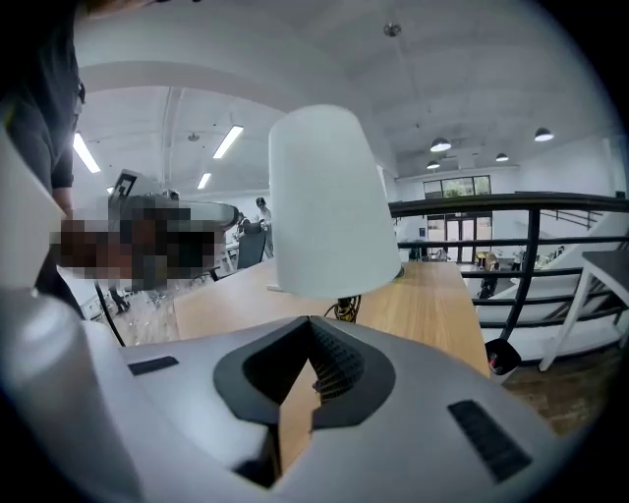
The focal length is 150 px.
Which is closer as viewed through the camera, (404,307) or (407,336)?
(407,336)

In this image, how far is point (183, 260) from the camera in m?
0.163

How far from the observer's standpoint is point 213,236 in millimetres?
176

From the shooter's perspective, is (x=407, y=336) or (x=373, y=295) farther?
(x=373, y=295)

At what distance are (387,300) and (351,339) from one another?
1.353ft

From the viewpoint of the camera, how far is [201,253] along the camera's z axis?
0.176 meters

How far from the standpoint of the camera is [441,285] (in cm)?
39.7

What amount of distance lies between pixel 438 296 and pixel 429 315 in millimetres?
98

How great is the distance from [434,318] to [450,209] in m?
0.597

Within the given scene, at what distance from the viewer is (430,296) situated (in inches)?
14.51

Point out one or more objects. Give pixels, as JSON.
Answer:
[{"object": "shade", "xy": [329, 206]}]

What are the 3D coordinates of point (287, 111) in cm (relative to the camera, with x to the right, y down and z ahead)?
(-28.2, -144.7, 122.9)

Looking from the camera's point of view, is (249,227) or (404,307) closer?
(404,307)

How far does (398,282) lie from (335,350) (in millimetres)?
512

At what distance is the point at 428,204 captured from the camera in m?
0.630

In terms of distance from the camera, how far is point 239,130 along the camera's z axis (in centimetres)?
207.1

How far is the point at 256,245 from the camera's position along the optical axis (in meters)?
1.495

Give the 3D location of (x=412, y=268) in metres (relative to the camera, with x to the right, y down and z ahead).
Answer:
(0.415, 0.087, 0.558)
